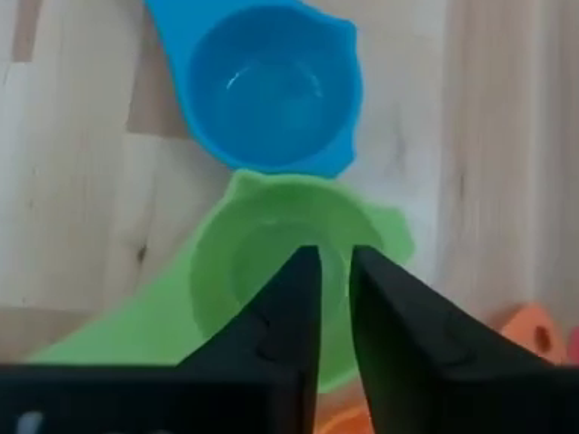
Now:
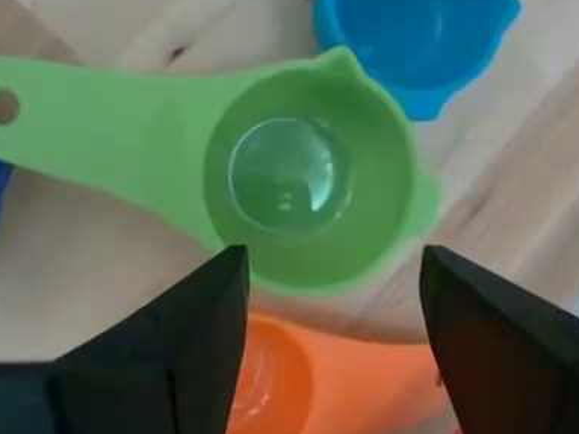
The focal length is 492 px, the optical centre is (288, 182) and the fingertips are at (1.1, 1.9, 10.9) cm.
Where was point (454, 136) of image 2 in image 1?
[395, 142]
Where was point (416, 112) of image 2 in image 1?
[334, 166]
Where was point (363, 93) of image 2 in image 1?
[277, 188]
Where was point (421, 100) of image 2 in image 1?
[333, 152]
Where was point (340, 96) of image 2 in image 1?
[267, 198]
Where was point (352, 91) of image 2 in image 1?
[270, 191]
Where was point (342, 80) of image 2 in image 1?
[257, 190]
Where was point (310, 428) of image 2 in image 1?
out of view
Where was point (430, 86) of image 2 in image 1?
[333, 135]
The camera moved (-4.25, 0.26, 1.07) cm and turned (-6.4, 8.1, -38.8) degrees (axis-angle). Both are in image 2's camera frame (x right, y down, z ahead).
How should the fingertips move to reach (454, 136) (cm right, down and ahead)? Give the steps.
Match in image 1: (395, 142)
Lens distortion: small
Without the rotation = (395, 142) rotated by (6.4, -8.1, 38.8) degrees = (349, 144)
Disparity in x = 349 - 454 = -105 px
Pixels from centre = 349 - 288 = 61 px
Depth = (focal length × move right - pixels from centre × move ahead) / disparity = (492 × (-4.25) - 61 × 1.07) / (-105) = (-2091 - 65.27) / (-105) = -2156.27 / (-105) = 20.5 cm
Right of the camera = (x - centre x) × depth / focal length = (454 - 288) × 20.5 / 492 = 6.9 cm
Down from the camera = (y - centre y) × depth / focal length = (136 - 182) × 20.5 / 492 = -1.9 cm
From the fingertips = (right, down, depth) - fingertips = (6.9, -1.9, 20.5) - (1.1, 1.9, 10.9) = (5.8, -3.8, 9.6) cm
Between the fingers? no
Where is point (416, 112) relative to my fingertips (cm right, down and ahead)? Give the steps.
Match in image 1: (334, 166)
Lens distortion: small
Without the rotation = (334, 166) rotated by (6.4, -8.1, 38.8) degrees = (287, 125)
Disparity in x = 287 - 416 = -129 px
Pixels from centre = 287 - 288 = -1 px
Depth = (focal length × move right - pixels from centre × move ahead) / disparity = (492 × (-4.25) - (-1) × 1.07) / (-129) = (-2091 - (-1.07)) / (-129) = -2089.93 / (-129) = 16.2 cm
Right of the camera = (x - centre x) × depth / focal length = (416 - 288) × 16.2 / 492 = 4.2 cm
Down from the camera = (y - centre y) × depth / focal length = (112 - 182) × 16.2 / 492 = -2.3 cm
From the fingertips = (right, down, depth) - fingertips = (4.2, -2.3, 16.2) - (1.1, 1.9, 10.9) = (3.1, -4.2, 5.3) cm
Between the fingers? no
